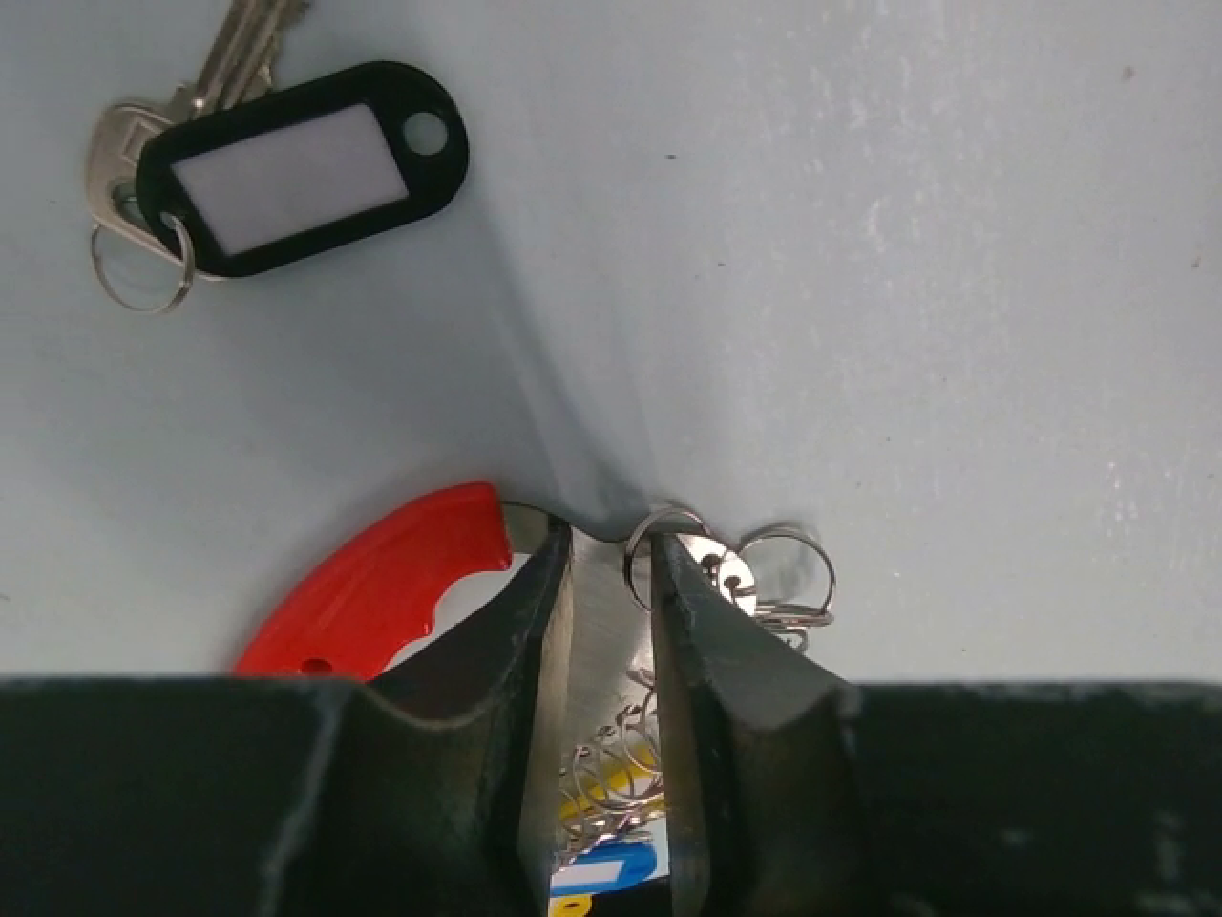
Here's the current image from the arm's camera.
Prompt: Estimate the distance from the camera to the key @ x=235, y=75. (in cm)
Response: About 10.2 cm.

Prompt: what depth is the black tag at
(in cm)
Response: About 10.8 cm.

Prompt: So how long's the black tag, in cm?
Response: About 4.8 cm.

